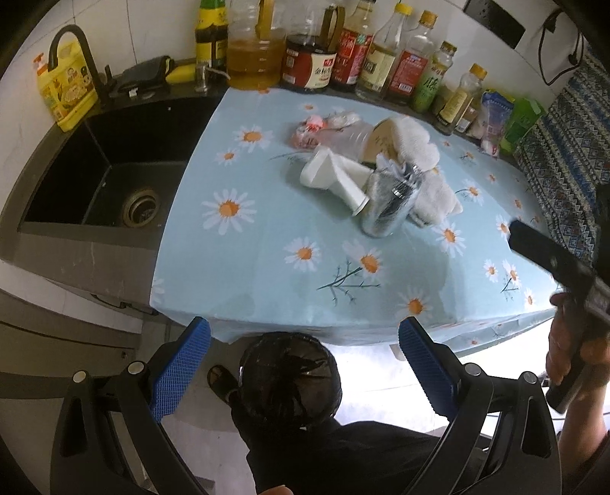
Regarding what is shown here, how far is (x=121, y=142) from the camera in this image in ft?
1.359

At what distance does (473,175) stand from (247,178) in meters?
0.448

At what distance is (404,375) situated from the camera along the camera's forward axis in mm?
1053

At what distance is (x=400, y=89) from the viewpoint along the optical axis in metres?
0.397

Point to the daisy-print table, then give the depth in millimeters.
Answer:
(267, 286), 237 millimeters

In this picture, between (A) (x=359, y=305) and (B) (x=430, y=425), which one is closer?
(A) (x=359, y=305)

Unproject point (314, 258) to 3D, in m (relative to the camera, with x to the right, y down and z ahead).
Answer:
(0.009, 0.004, 0.257)

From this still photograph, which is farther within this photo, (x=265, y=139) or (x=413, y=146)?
(x=265, y=139)

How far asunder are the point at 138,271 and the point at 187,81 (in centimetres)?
43.8

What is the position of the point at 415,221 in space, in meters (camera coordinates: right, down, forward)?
(0.148, -0.045, 0.291)

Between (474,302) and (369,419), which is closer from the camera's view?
(474,302)

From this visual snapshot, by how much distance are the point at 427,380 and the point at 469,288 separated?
272mm

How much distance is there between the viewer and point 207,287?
0.226m

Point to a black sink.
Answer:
(95,179)

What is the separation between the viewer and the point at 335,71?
37.3 cm

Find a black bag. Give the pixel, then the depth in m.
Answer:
(289, 381), 0.610 m

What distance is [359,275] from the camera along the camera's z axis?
0.258m

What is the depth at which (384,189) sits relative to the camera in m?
0.232

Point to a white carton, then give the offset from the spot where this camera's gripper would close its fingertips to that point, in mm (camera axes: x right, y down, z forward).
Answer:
(335, 179), offset (32, -115, 112)

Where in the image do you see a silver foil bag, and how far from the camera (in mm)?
(390, 204), 241 mm

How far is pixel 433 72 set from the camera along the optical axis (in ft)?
1.113

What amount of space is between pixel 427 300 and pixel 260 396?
48.9 cm
